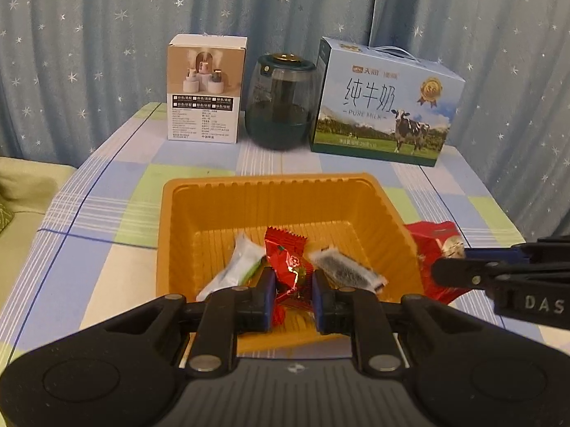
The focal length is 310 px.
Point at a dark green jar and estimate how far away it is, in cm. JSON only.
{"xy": [281, 92], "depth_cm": 49.5}
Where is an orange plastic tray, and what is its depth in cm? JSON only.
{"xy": [347, 212], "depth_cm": 42.2}
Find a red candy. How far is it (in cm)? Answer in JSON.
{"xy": [438, 240], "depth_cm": 19.1}
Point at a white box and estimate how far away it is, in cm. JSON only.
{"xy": [204, 66], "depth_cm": 46.1}
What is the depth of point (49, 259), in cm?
29.0
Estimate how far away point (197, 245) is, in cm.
35.7
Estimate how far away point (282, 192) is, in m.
0.380
